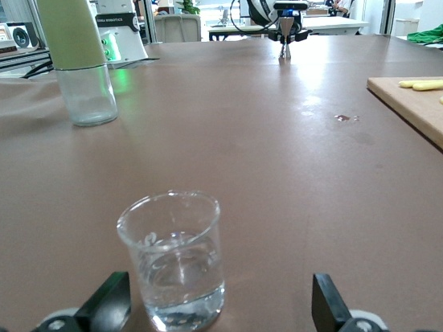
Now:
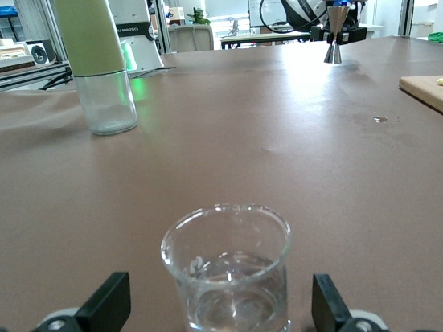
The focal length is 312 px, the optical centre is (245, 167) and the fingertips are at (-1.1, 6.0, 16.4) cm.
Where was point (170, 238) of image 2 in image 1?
[125, 216]
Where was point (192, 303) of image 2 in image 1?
[145, 269]
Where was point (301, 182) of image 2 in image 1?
[265, 176]
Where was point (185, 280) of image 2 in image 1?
[138, 249]
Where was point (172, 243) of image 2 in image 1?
[127, 220]
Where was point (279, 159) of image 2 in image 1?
[244, 153]
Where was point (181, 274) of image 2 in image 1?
[135, 245]
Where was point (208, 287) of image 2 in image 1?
[158, 254]
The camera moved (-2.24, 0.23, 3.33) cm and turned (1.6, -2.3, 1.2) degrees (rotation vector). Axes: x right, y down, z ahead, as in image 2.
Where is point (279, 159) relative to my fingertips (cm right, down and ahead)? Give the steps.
In image 1: (244, 153)
Lens distortion: small
Without the rotation = (244, 153) rotated by (-1.6, 2.3, -1.2) degrees = (256, 162)
Parallax in x = 256 − 279 = -23 px
Pixels from centre = 256 − 245 = 11 px
Depth = (focal length × move right − pixels from centre × move ahead) / parallax = (312 × (-2.24) − 11 × 3.33) / (-23) = (-698.88 − 36.63) / (-23) = -735.51 / (-23) = 32.0 cm
Right of the camera = (x − centre x) × depth / focal length = (279 − 245) × 32.0 / 312 = 3.5 cm
Down from the camera = (y − centre y) × depth / focal length = (159 − 167) × 32.0 / 312 = -0.8 cm
From the fingertips = (right, down, depth) − fingertips = (3.5, -0.8, 32.0) − (-1.1, 6.0, 16.4) = (4.6, -6.8, 15.6) cm
Between the fingers? no
